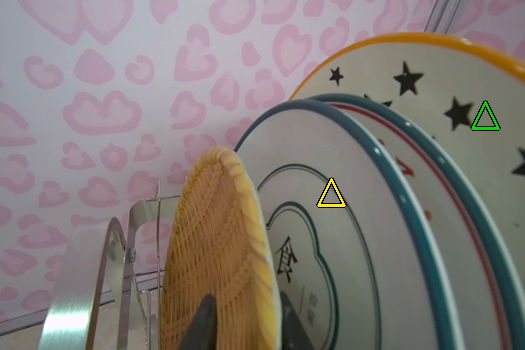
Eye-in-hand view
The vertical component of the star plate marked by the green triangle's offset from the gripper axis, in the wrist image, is 63 millimetres up.
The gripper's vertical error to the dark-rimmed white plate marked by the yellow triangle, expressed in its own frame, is 27 millimetres up.
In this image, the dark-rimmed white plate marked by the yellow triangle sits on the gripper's right.
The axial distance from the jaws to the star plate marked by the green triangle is 27 millimetres.
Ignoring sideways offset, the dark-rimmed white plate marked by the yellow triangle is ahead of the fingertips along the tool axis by 33 millimetres.
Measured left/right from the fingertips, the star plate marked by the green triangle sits 89 millimetres right.
